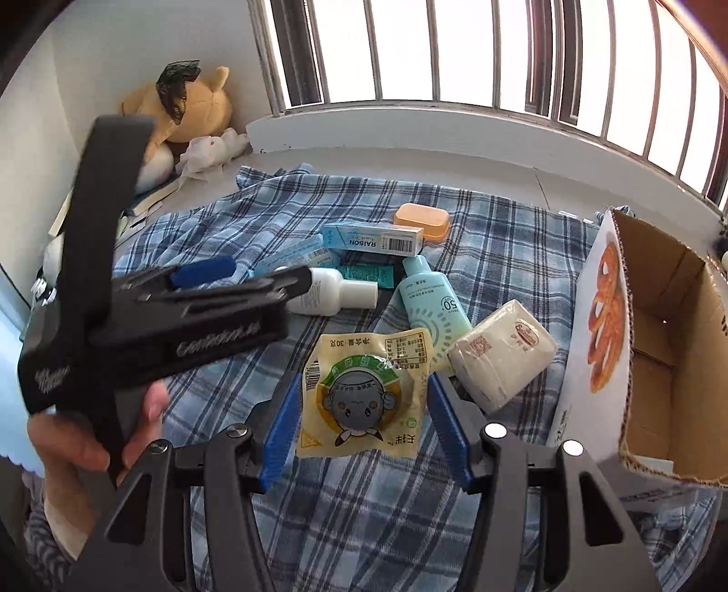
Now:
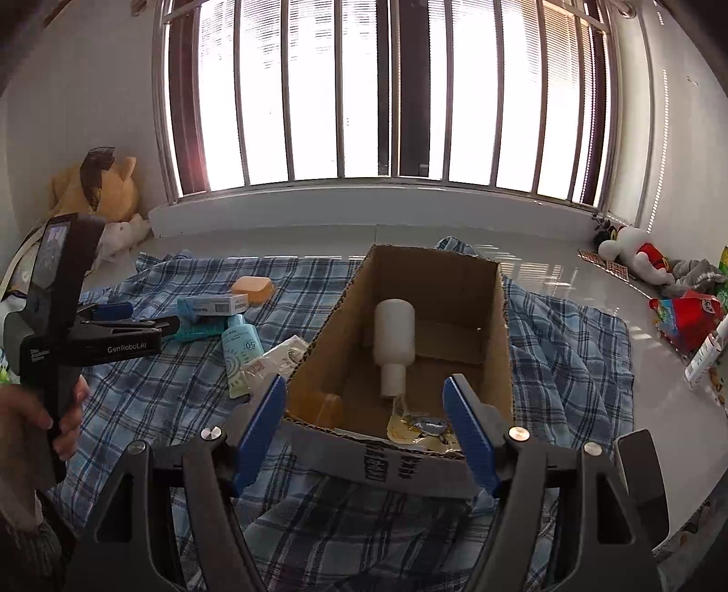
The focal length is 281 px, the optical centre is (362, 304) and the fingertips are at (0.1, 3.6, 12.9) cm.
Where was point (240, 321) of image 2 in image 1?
[424, 267]
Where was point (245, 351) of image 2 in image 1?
[443, 313]
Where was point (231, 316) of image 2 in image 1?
[410, 257]
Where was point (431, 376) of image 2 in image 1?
[641, 375]
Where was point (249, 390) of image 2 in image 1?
[458, 373]
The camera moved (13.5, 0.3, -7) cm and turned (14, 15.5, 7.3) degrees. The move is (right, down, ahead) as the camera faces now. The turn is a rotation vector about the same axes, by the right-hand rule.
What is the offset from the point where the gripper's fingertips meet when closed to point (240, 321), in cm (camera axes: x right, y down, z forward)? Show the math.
Same point in image 1: (424, 267)
Lens distortion: too large to triangulate
Estimated depth ≈ 31.9 cm
Right of the camera ≈ -15.0 cm
Down from the camera ≈ 2.1 cm
Offset = (right, down, depth) - fingertips = (-15.0, 2.1, 31.9) - (0.1, 3.6, 12.9) = (-15.1, -1.5, 19.0) cm
If I closed now, would that point be between the fingertips? no
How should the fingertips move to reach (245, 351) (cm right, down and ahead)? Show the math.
Same point in image 1: (443, 313)
Lens distortion: too large to triangulate
Estimated depth ≈ 28.0 cm
Right of the camera ≈ -12.7 cm
Down from the camera ≈ 5.0 cm
Offset = (right, down, depth) - fingertips = (-12.7, 5.0, 28.0) - (0.1, 3.6, 12.9) = (-12.8, 1.4, 15.1) cm
If I closed now, would that point be between the fingertips? no
